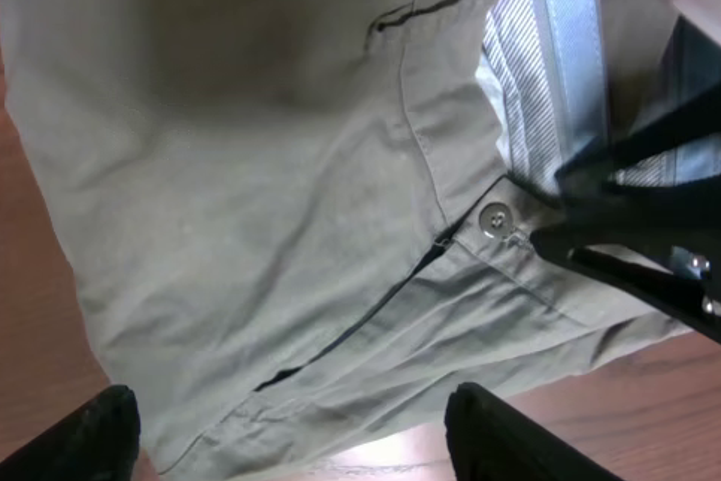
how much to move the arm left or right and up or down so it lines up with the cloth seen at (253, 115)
1.5 centimeters to the left and 3.3 centimeters up

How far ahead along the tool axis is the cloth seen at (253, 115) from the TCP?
11.4 centimeters

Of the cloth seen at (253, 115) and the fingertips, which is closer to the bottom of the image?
the fingertips

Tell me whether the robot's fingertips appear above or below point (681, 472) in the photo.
above

